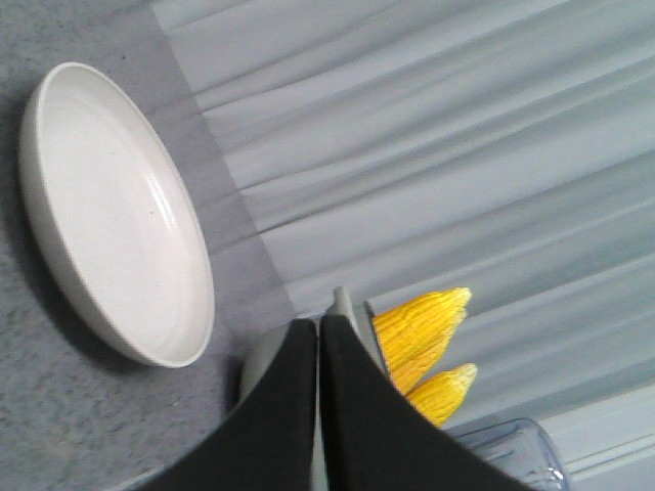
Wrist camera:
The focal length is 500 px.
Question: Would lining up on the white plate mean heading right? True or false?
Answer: false

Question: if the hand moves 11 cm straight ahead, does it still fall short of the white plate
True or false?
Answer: true

